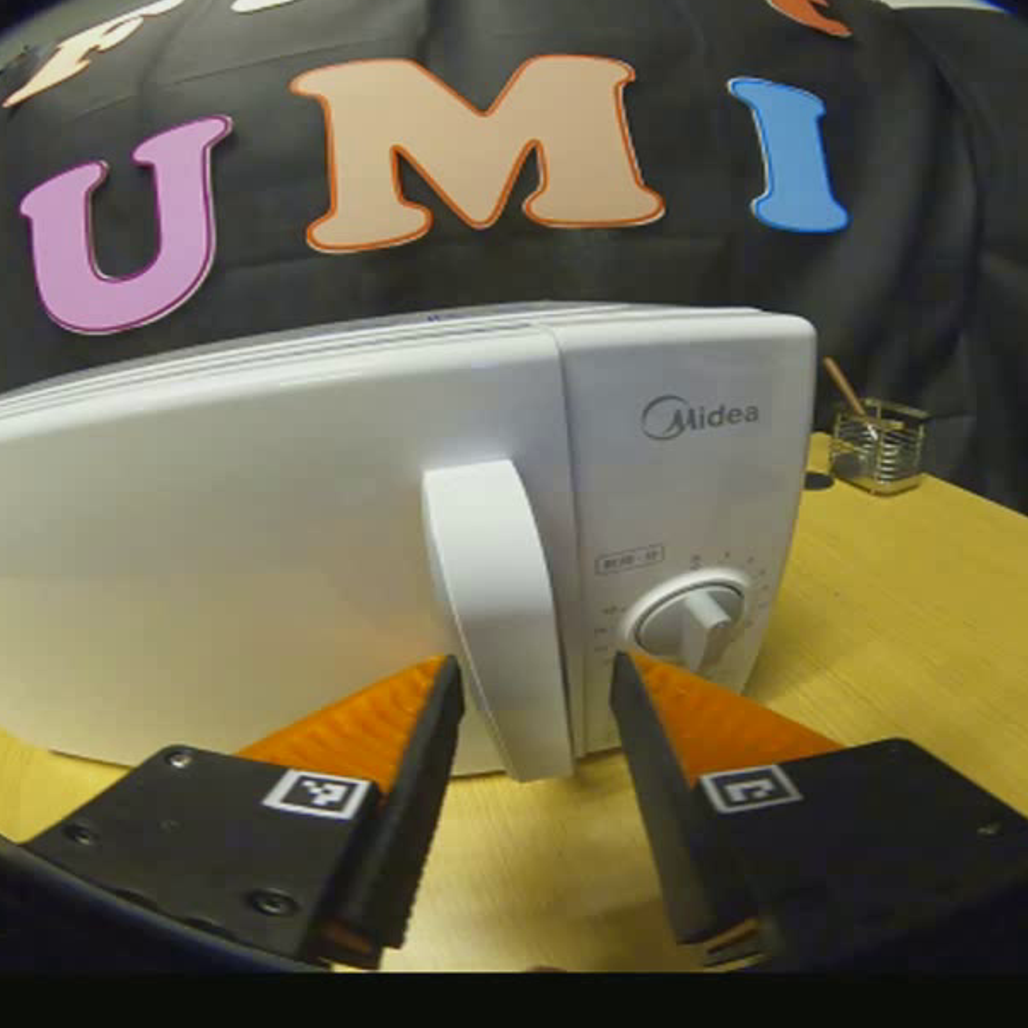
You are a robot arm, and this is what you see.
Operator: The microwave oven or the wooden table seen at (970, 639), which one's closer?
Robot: Of the two, the wooden table and the microwave oven, the one nearest the camera is the microwave oven.
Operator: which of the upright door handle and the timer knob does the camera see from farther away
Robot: Checking the upright door handle against the timer knob, the farther from the camera turns out to be the timer knob.
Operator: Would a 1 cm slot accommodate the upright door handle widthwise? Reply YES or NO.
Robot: NO
